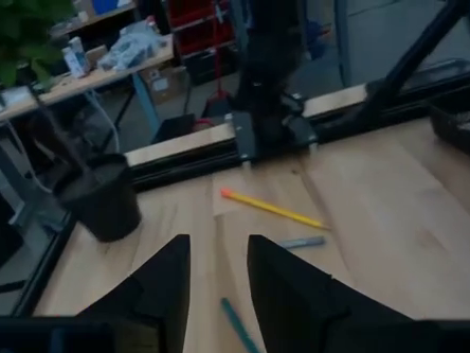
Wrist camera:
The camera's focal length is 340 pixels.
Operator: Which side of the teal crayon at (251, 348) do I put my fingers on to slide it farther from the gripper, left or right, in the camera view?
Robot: left
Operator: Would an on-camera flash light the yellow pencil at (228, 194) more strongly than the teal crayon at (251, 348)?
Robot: no
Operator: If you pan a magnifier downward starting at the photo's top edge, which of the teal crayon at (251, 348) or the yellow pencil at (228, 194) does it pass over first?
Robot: the yellow pencil
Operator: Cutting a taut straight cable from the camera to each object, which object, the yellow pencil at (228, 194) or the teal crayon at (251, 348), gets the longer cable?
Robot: the yellow pencil
